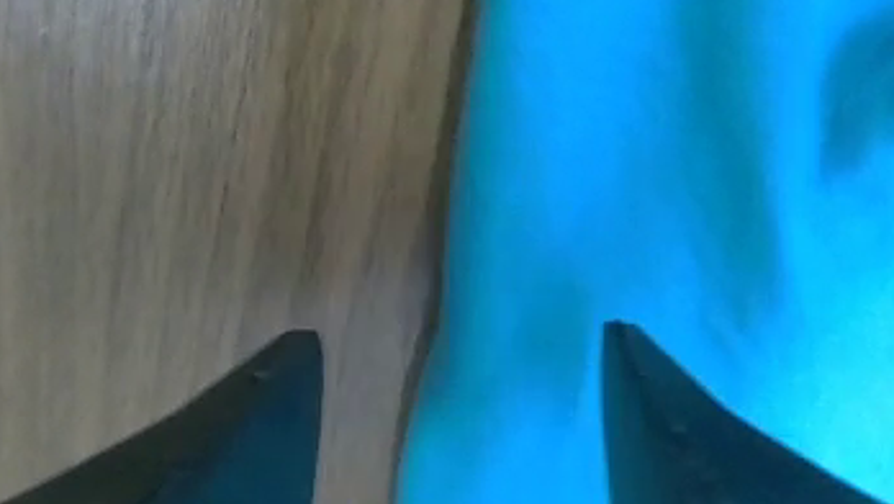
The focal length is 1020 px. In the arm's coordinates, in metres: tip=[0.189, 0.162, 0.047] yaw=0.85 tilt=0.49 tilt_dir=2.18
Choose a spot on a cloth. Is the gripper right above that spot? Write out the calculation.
Cloth: at (892, 83)
Spot straight below the gripper: (448, 288)
Offset right in the picture: about 0.072 m
Offset up in the picture: about 0.032 m
Picture right, in the arm's axes = (cos(yaw), sin(yaw)) = (cos(0.85), sin(0.85)) = (0.660, 0.751)
Picture up, in the arm's axes = (-sin(yaw), cos(yaw)) = (-0.751, 0.660)
Move = offset right * picture right + offset up * picture up = 0.072 * (0.660, 0.751) + 0.032 * (-0.751, 0.660) = (0.023, 0.075) m
Target = tip + move = (0.189, 0.162) + (0.023, 0.075) = (0.212, 0.237) m
Distance to move = sqrt(0.023^2 + 0.075^2) = 0.078 m
Lined up (within 0.02 m)? 0.078 >= 0.02, so no
